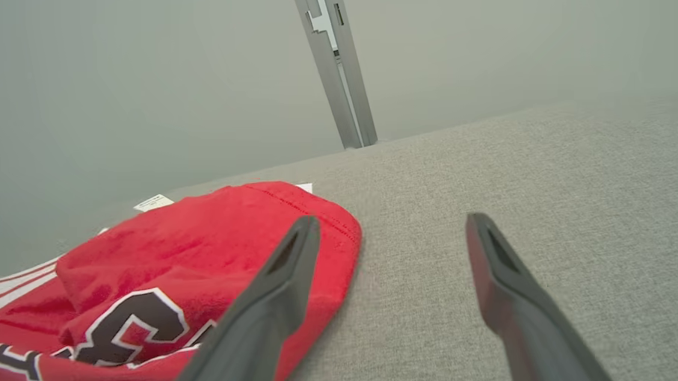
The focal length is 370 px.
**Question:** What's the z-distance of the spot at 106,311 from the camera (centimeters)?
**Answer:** 21 centimetres

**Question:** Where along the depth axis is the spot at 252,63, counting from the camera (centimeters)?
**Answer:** 70 centimetres

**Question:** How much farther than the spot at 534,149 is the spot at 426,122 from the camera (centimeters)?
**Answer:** 40 centimetres

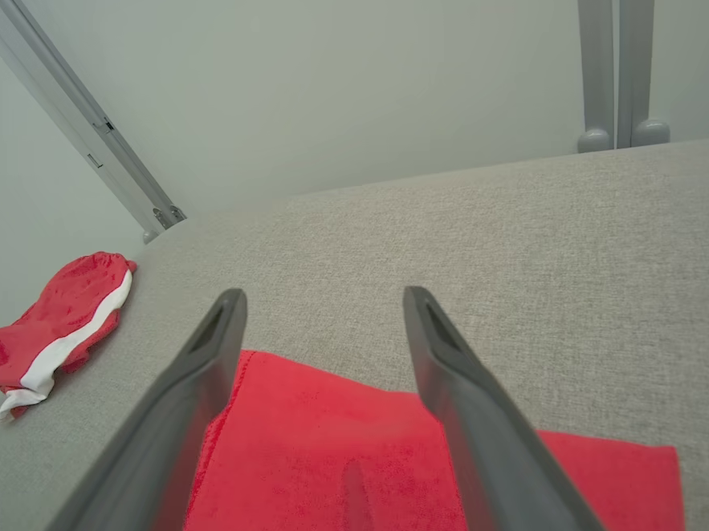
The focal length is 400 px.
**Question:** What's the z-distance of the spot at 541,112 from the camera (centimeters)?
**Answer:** 59 centimetres

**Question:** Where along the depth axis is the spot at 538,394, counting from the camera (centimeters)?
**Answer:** 19 centimetres

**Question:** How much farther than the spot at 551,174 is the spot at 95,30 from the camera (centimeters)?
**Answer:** 41 centimetres

